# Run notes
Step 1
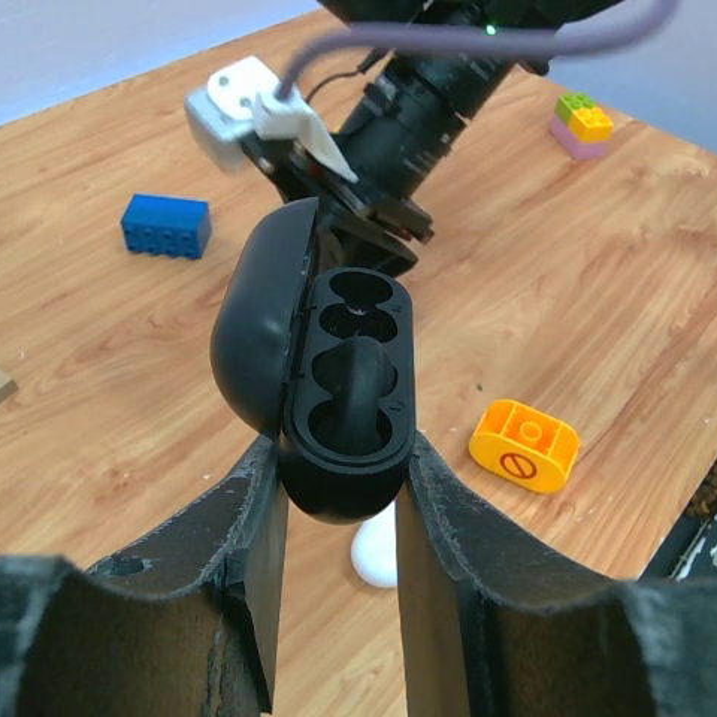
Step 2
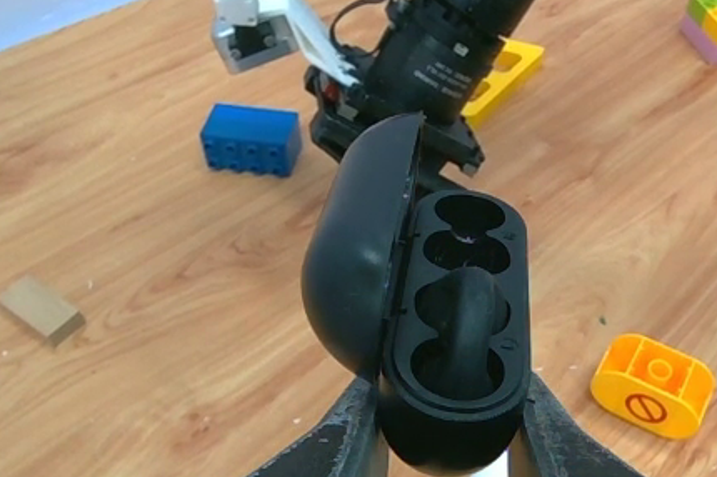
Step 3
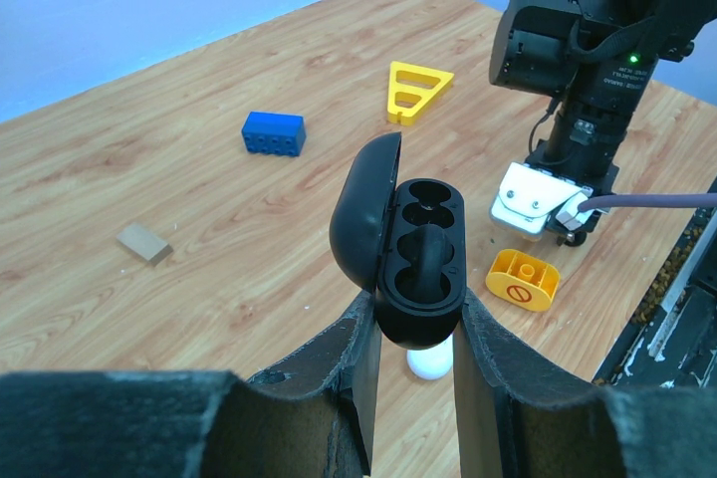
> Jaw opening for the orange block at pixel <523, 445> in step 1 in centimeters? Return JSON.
{"result_cm": 6.4}
